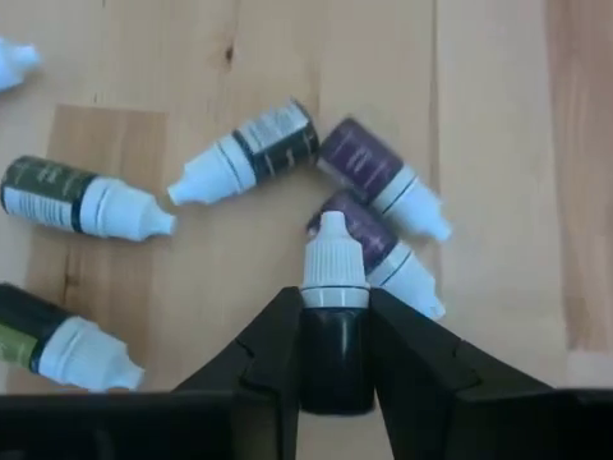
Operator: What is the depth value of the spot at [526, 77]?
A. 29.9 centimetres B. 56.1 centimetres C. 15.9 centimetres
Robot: C
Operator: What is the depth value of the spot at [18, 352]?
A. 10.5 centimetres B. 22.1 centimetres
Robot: A
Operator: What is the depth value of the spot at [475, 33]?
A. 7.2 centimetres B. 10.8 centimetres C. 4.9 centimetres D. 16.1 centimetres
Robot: D
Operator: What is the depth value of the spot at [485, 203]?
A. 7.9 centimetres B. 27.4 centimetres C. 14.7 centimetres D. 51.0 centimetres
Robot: C
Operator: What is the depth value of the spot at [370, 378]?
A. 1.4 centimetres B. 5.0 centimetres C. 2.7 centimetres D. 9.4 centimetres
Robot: D
